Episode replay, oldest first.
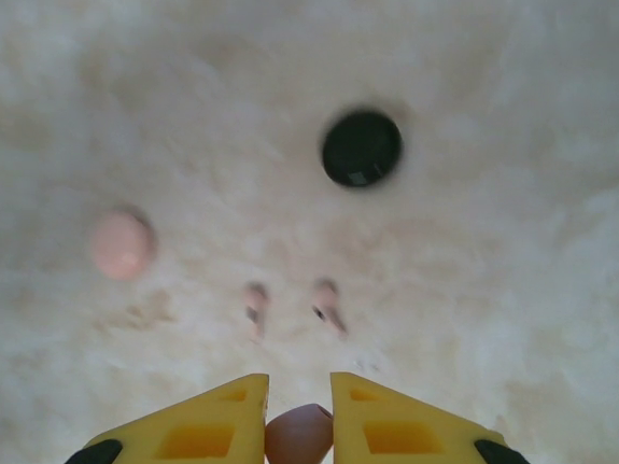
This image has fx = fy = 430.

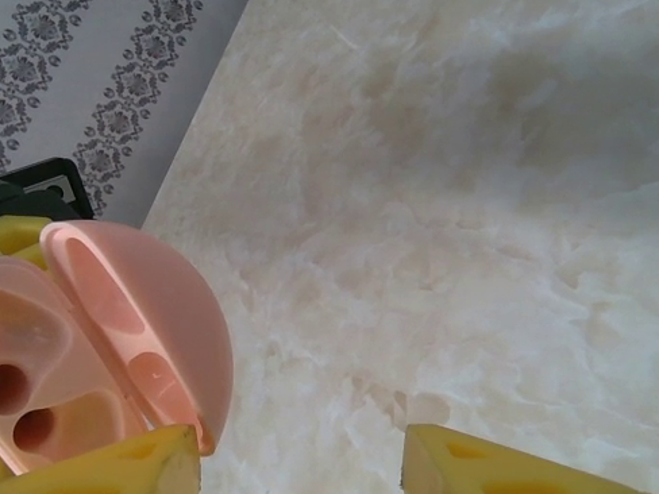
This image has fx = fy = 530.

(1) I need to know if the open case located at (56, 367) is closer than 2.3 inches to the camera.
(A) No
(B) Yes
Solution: A
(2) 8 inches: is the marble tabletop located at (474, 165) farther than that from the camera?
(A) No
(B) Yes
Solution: B
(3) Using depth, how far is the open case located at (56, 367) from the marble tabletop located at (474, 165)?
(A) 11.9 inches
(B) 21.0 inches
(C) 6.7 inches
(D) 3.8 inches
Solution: A
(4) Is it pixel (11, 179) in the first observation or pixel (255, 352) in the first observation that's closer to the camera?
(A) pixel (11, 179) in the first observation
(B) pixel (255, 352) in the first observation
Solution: B
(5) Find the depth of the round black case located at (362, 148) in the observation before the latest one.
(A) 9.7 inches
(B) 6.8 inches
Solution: A
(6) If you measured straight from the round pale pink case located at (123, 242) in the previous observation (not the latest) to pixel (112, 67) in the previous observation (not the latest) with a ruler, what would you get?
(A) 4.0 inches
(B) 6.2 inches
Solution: B
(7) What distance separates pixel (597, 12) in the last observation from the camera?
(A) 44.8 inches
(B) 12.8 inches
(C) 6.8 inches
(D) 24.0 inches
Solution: B
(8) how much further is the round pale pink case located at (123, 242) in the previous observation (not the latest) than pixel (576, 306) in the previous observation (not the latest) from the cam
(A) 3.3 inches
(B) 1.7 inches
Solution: A
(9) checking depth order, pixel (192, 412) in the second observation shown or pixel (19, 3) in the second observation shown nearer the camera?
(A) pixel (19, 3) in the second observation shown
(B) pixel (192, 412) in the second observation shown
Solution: B
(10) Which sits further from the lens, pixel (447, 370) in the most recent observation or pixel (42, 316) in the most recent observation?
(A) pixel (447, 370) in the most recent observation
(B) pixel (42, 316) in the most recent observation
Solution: A
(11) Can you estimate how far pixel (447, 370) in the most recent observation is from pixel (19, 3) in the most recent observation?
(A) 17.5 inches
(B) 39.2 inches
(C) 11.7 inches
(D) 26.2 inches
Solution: D
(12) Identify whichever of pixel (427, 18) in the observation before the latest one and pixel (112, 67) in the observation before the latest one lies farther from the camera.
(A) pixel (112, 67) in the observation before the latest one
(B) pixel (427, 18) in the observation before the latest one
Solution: A
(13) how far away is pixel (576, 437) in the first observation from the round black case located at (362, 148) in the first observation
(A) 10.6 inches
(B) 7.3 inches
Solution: B
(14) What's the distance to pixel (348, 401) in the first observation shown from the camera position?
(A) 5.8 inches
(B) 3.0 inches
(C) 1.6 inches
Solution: B
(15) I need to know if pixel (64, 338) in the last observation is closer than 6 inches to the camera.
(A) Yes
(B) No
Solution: A
